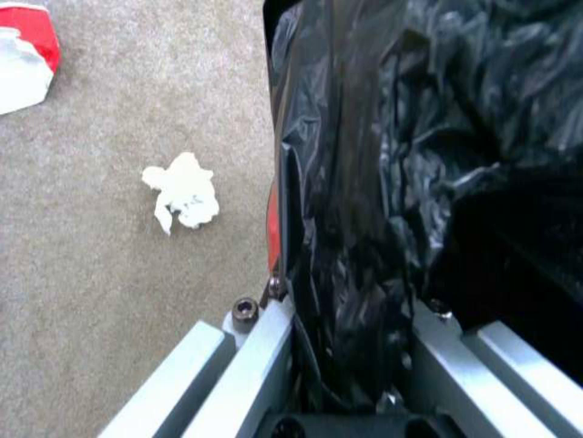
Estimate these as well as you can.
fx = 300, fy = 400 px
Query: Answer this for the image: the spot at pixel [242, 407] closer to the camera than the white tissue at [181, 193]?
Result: Yes
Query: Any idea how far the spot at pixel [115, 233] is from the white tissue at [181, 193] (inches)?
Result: 3.2
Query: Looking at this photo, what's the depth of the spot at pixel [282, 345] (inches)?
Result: 3.0
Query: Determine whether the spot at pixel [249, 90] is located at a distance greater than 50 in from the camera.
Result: No
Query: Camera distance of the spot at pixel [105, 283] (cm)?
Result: 32.2
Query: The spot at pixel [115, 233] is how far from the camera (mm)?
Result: 343
